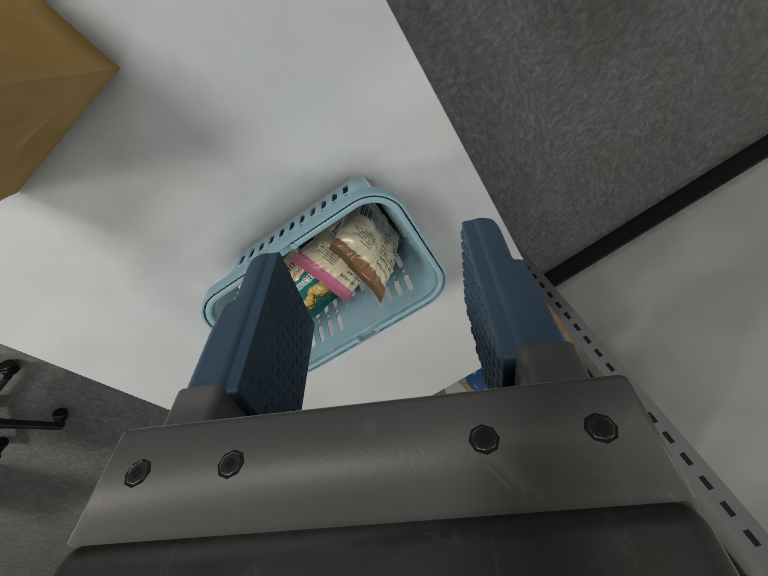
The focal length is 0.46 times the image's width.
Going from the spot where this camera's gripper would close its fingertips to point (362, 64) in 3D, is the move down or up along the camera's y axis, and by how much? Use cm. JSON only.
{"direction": "up", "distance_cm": 24.4}

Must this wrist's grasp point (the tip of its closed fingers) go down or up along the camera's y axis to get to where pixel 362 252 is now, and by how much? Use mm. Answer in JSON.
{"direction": "up", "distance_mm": 39}

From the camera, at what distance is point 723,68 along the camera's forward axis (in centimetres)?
129.4

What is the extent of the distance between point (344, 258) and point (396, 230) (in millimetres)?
137

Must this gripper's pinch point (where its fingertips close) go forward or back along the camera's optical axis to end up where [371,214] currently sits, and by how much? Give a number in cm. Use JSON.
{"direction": "forward", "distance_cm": 33.1}

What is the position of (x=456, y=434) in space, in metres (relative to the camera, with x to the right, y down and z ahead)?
(0.012, 0.024, 0.061)

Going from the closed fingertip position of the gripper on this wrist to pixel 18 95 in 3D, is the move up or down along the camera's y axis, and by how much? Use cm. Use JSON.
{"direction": "up", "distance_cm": 13.4}

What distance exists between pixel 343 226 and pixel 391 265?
0.282 ft

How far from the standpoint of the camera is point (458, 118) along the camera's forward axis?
1220 millimetres

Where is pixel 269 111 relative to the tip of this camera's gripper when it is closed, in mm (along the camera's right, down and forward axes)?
(-129, -197, 290)

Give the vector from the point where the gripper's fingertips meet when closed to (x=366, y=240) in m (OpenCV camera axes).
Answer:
(-0.019, -0.054, 0.316)

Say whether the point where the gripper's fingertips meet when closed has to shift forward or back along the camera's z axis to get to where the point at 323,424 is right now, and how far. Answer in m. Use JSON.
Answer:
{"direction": "back", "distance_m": 0.065}

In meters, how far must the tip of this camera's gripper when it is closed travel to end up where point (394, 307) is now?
0.380

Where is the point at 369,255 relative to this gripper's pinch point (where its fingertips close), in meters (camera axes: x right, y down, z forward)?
(-0.016, -0.036, 0.318)

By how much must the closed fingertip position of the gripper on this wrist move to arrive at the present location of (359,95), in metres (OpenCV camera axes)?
(-0.027, -0.220, 0.298)

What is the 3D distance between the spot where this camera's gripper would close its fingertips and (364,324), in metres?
0.394

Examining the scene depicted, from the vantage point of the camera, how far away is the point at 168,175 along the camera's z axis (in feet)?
1.454

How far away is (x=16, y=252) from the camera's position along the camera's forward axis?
0.465 m

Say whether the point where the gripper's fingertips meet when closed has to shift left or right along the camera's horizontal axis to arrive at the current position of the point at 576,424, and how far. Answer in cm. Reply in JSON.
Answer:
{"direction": "right", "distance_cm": 3.2}

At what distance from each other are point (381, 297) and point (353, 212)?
0.373 ft
